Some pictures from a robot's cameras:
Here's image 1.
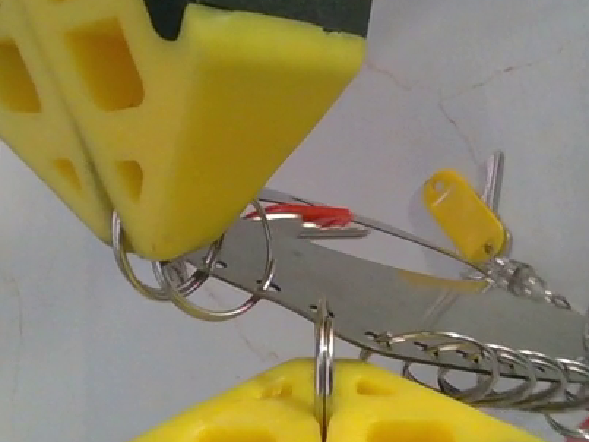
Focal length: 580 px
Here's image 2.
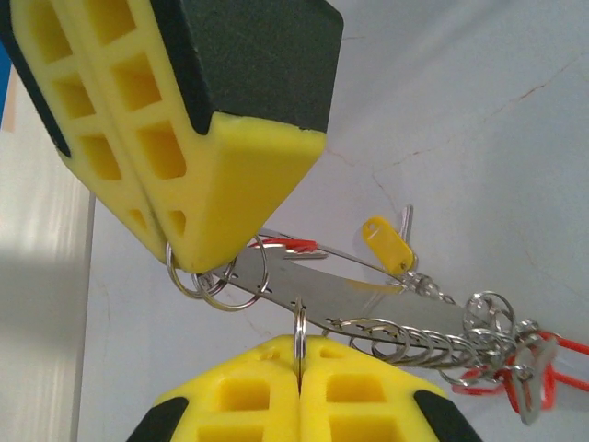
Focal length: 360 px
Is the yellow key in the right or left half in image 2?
right
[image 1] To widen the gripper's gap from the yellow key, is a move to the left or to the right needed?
left
